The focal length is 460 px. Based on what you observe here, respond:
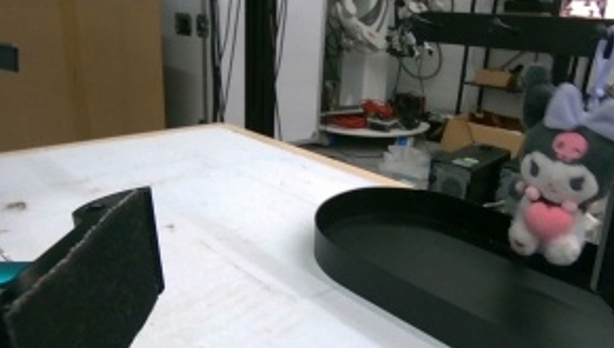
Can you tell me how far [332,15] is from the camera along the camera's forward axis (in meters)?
2.83

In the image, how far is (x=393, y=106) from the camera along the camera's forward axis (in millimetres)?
3262

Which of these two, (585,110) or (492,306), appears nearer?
(585,110)

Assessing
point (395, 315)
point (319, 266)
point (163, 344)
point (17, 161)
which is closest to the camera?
point (163, 344)

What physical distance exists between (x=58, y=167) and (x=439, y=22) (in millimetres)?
457

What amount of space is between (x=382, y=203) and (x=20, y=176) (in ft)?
1.32

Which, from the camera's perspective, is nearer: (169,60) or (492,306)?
(492,306)

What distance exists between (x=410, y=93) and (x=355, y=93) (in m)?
0.60

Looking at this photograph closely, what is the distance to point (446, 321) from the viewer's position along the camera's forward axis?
27.1 cm

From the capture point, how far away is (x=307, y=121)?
2.75m

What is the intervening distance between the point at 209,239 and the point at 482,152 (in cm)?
159.8

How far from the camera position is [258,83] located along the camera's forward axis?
1.54 meters

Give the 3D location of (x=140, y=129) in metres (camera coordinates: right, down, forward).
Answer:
(-0.730, -0.194, 2.052)

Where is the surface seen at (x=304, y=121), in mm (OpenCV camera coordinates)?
(-9, -311, 2728)

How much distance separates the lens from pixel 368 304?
1.030 feet

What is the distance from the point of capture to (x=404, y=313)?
0.968 feet

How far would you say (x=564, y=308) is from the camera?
1.029 feet

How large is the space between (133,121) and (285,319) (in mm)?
1905

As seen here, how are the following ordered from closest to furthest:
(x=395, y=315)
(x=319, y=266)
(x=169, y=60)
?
(x=395, y=315)
(x=319, y=266)
(x=169, y=60)

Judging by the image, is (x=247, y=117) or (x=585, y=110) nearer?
(x=585, y=110)

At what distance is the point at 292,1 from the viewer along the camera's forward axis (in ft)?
7.91

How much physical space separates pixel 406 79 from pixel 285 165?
3.24 m

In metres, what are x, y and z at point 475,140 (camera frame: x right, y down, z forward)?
(0.974, -0.194, 2.604)
